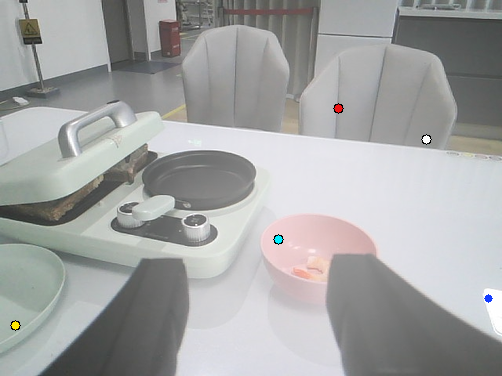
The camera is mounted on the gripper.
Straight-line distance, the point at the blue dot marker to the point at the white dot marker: 83 centimetres.
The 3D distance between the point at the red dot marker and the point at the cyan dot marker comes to 95 centimetres.
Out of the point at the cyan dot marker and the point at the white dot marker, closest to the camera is the point at the cyan dot marker.
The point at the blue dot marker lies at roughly 45 centimetres from the camera.
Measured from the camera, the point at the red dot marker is 133 centimetres away.
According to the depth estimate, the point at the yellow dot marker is 39 centimetres from the camera.
